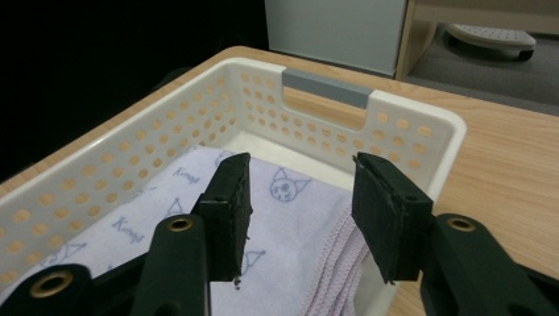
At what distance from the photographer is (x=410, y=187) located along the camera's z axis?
76 millimetres

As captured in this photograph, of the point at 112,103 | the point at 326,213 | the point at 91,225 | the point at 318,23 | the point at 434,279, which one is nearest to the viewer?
the point at 434,279

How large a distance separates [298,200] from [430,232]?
5.03 inches

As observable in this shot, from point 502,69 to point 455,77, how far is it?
0.23 meters

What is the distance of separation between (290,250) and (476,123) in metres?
0.24

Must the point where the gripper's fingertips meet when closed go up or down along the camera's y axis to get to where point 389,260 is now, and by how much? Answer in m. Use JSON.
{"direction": "down", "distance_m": 0.020}

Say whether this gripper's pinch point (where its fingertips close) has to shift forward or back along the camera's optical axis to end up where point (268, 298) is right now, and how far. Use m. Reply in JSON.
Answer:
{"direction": "forward", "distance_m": 0.052}

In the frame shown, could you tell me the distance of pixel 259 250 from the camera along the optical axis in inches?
7.17

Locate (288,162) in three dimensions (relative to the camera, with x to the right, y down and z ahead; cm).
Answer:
(0.9, 0.5, 27.8)

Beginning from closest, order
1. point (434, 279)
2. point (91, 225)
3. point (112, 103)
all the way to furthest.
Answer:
1. point (434, 279)
2. point (91, 225)
3. point (112, 103)

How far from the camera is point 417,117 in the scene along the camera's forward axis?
190 millimetres

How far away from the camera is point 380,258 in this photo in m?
0.08

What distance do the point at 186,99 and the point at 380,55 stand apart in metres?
1.23

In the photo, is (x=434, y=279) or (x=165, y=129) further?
(x=165, y=129)

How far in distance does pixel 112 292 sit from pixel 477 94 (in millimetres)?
1514

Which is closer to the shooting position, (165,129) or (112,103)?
(165,129)

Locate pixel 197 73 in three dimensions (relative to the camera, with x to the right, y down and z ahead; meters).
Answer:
(-0.126, -0.131, 0.442)

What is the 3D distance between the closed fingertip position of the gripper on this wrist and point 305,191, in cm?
8.7

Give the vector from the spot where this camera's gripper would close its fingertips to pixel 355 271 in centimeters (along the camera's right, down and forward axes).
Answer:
(3.6, 6.0, 5.4)

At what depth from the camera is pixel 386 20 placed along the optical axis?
1.17 m

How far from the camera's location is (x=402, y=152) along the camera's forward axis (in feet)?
0.69

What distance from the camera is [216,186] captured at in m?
0.08

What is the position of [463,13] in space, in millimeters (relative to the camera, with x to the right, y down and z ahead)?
(679, -530, 1046)

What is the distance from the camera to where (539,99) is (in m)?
1.17

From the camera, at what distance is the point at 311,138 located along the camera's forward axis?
26.3cm

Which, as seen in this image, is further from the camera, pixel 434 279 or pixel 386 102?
pixel 386 102

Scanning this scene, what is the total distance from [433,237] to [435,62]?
166.5 centimetres
